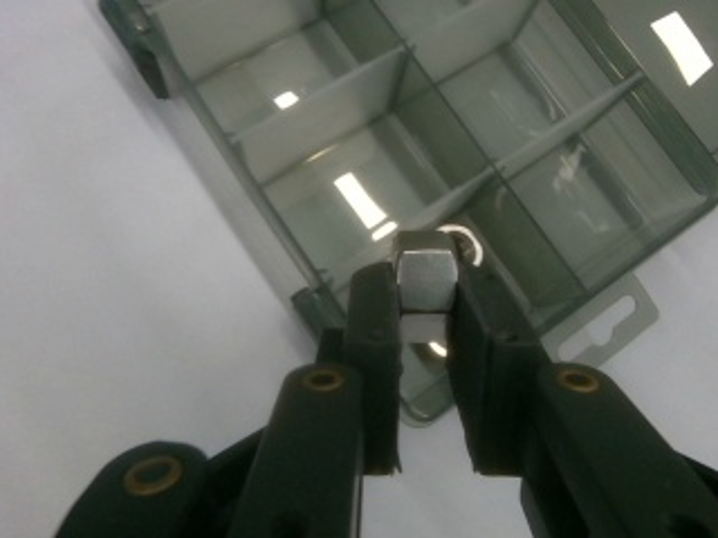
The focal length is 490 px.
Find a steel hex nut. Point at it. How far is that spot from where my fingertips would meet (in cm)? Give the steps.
Where the fingertips would meet: pixel (414, 306), depth ≈ 11.2 cm
Steel hex nut: pixel (425, 263), depth ≈ 9.2 cm
Ahead = object depth - fingertip depth = 9.2 - 11.2 = -2.0 cm
Right of the fingertips ≈ 0.0 cm
Down from the fingertips ≈ -1.0 cm
Total distance = √(ahead² + right² + down²) = √((-2.0)² + 0.0² + (-1.0)²) = 2.2 cm
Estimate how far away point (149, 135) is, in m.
0.180
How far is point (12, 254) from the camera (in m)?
0.167
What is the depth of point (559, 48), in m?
0.200
